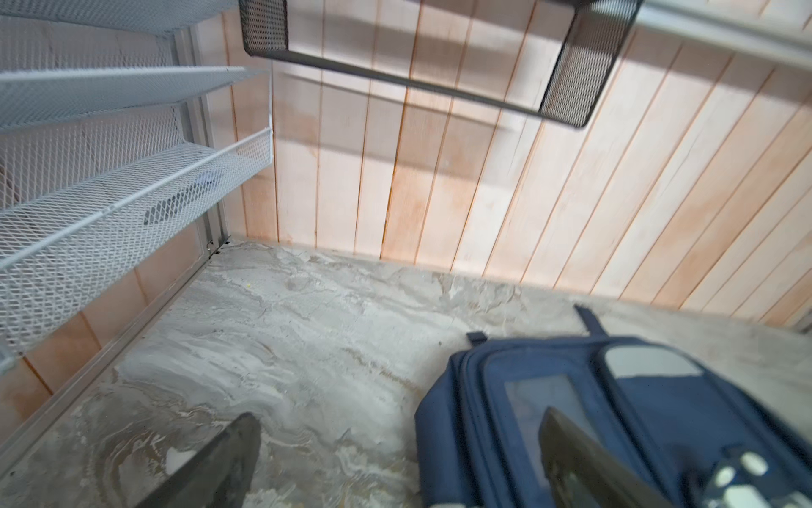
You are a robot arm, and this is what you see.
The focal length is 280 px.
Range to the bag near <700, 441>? The bag is at a depth of 0.251 m.
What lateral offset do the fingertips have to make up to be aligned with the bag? For the fingers to line up with the bag, the hand should shift 0.270 m to the right.
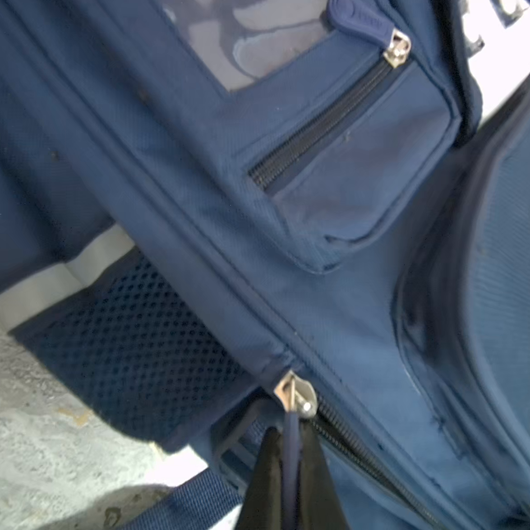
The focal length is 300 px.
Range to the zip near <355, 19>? The zip near <355, 19> is at a depth of 0.123 m.
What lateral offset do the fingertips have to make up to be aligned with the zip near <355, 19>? For the fingers to line up with the zip near <355, 19>, the hand should shift 0.029 m to the right.
